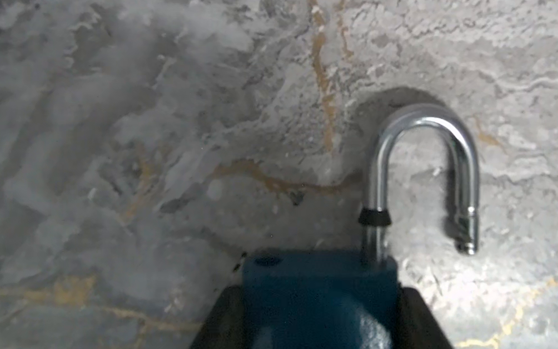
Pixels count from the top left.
dist pixel 45,292 to the blue padlock near 319,339 in inches? Just the number. -> 2.8
depth from camera for the blue padlock near 319,339
[inches] Just the number. -> 3.6
I want to know how far pixel 45,292 is from the camera. [inches] Just the number. -> 4.3
What depth would a depth sensor at the camera report for pixel 43,110 in inches? Just the number. -> 3.9
I'd like to know the distance between pixel 169,317 and pixel 43,110. [inches] Just the number. -> 2.3
For this image, determine the depth of pixel 169,317. [inches] Just the number. -> 4.3
